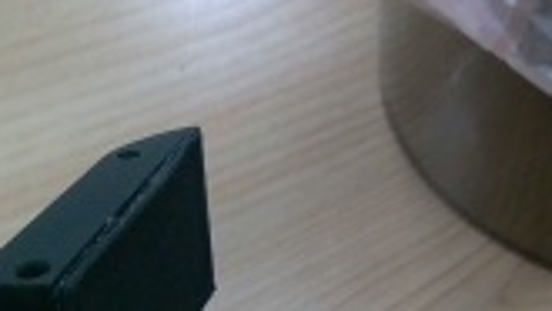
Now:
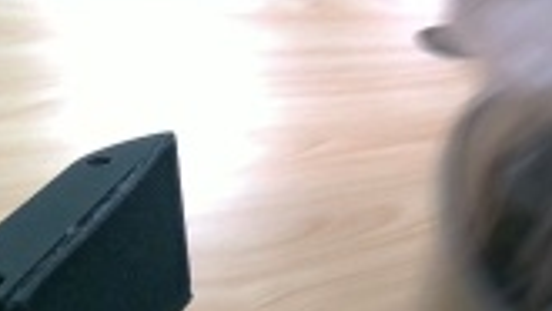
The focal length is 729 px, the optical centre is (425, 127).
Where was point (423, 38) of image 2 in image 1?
out of view
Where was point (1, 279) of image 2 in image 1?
on the gripper
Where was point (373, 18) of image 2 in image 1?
out of view
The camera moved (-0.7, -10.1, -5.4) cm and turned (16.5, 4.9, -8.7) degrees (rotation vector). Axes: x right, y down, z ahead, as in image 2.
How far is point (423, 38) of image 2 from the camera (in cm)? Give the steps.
Match in image 1: out of view, so can't triangulate
Depth by eye ≈ 56.7 cm
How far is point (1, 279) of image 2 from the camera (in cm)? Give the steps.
Match in image 1: it moves with the camera, so can't triangulate
Depth by eye ≈ 6.0 cm
